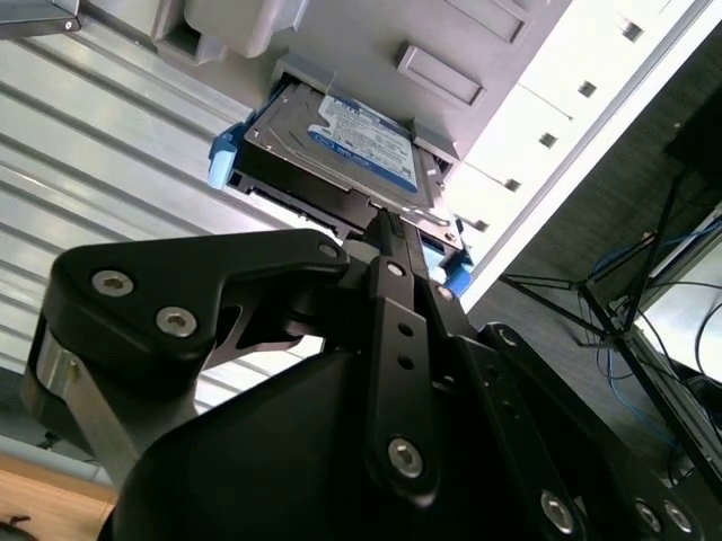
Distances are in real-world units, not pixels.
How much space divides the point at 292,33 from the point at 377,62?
0.183 feet

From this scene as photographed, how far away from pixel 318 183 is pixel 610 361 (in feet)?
5.282

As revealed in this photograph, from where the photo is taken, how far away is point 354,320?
0.361 ft

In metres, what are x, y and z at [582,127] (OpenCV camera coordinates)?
(0.156, -0.098, 0.309)

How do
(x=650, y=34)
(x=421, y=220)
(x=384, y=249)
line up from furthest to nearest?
(x=650, y=34)
(x=421, y=220)
(x=384, y=249)

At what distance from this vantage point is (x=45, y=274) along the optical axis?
1.275 feet

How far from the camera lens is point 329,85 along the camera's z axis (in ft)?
0.881

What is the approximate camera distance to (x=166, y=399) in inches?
2.88

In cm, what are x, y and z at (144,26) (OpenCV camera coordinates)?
(-13.9, -15.6, 28.5)

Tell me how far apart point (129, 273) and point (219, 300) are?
1.6cm

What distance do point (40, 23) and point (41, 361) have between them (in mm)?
259

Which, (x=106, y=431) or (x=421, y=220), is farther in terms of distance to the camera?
(x=421, y=220)

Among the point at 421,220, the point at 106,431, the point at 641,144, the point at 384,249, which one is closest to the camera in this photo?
the point at 106,431

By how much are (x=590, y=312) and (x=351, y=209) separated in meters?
1.242

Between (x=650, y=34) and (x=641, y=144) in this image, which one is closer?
(x=650, y=34)

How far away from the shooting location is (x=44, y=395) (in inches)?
3.18

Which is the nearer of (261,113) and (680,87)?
(261,113)

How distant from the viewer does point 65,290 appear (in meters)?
0.069

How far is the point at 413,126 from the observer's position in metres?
0.293

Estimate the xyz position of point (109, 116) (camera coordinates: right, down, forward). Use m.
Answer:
(-0.178, -0.108, 0.316)

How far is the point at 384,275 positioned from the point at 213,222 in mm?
276

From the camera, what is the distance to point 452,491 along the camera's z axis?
0.069 m

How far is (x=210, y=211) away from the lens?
353 mm
